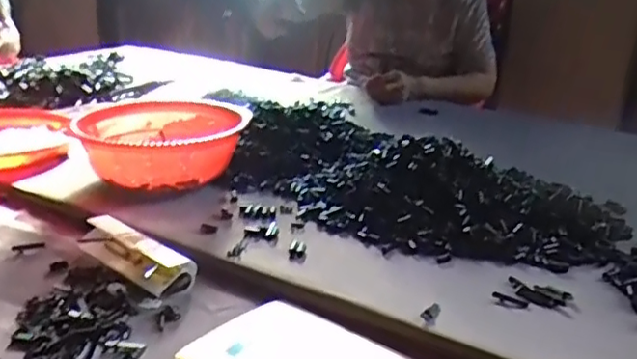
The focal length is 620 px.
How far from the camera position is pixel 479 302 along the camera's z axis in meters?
0.62

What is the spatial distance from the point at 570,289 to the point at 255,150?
0.50 metres

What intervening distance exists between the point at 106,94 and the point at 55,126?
295 mm

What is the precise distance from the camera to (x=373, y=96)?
1450 mm

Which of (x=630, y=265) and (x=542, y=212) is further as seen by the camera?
(x=542, y=212)

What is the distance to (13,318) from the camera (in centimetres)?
58.2

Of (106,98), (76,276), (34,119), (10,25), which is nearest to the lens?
(76,276)

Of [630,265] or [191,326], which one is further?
[630,265]

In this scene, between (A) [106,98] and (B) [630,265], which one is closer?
(B) [630,265]

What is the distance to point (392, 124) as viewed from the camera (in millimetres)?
1440

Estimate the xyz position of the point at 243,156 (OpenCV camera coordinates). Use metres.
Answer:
(-0.116, -0.035, 0.964)

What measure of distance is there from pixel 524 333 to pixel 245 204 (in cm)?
39.5

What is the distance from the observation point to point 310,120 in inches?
41.09

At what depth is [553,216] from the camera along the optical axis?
760mm

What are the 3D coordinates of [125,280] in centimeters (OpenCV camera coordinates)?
(-20.4, 10.7, 66.0)

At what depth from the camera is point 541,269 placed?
684 mm

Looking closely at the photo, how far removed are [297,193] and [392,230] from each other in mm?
177

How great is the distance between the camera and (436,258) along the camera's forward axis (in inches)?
27.60

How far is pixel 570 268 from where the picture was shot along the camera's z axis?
68.7 centimetres

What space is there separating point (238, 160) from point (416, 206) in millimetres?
320

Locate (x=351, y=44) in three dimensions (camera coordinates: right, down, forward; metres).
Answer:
(0.096, -0.390, 1.801)

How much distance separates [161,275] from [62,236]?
7.19 inches

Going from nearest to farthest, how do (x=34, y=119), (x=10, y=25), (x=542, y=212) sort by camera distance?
(x=542, y=212) < (x=34, y=119) < (x=10, y=25)
